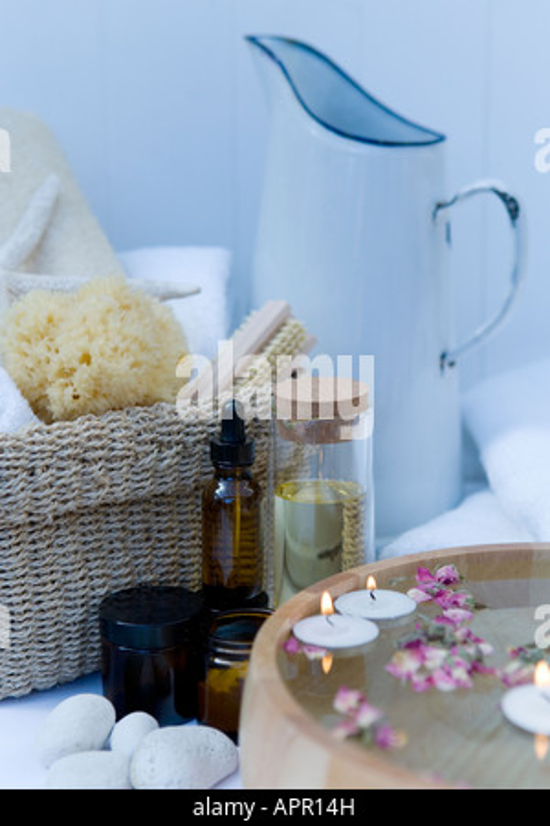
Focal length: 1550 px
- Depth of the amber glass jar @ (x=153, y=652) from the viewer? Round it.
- 81 centimeters.
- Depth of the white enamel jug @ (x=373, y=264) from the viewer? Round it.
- 106 centimeters.
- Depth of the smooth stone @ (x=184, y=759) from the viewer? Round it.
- 75 centimeters.
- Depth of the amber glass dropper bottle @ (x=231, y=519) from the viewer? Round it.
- 87 centimeters.
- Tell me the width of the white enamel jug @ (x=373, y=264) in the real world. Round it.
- 19 centimeters.
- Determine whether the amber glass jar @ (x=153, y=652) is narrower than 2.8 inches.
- Yep.
